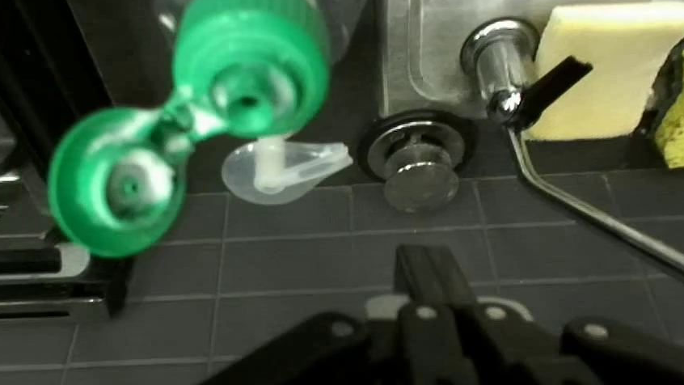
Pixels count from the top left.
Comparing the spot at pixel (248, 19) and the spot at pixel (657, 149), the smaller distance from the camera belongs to the spot at pixel (248, 19).
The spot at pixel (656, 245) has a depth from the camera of 233 mm.
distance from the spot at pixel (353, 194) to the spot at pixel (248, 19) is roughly 365 mm
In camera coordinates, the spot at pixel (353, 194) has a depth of 469 mm.
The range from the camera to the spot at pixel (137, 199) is 114 mm.
